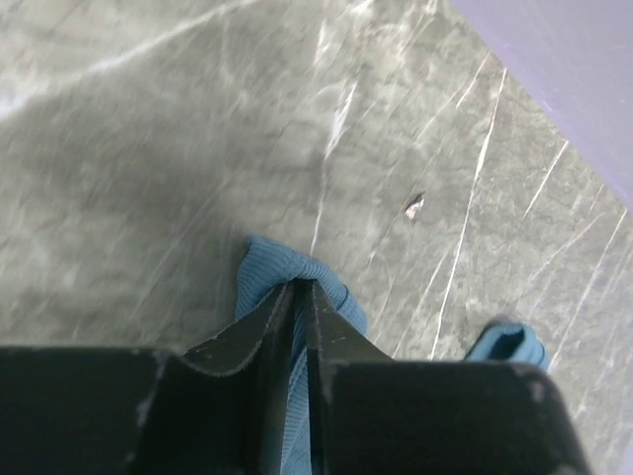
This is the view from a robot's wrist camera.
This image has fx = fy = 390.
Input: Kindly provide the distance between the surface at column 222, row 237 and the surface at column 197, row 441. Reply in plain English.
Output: In the real scene, the surface at column 222, row 237 and the surface at column 197, row 441 are separated by 10.2 centimeters, point to point.
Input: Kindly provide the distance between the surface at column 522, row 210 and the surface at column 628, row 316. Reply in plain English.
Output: In the real scene, the surface at column 522, row 210 and the surface at column 628, row 316 are separated by 29.6 centimeters, point to point.
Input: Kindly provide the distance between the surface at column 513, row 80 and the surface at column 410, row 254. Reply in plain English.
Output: In the real scene, the surface at column 513, row 80 and the surface at column 410, row 254 are separated by 11.6 centimeters, point to point.
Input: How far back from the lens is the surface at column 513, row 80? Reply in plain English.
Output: The surface at column 513, row 80 appears at a camera distance of 21.3 centimeters.
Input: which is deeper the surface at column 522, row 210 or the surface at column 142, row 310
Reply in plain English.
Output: Of the surface at column 522, row 210 and the surface at column 142, row 310, the one farther from the camera is the surface at column 522, row 210.
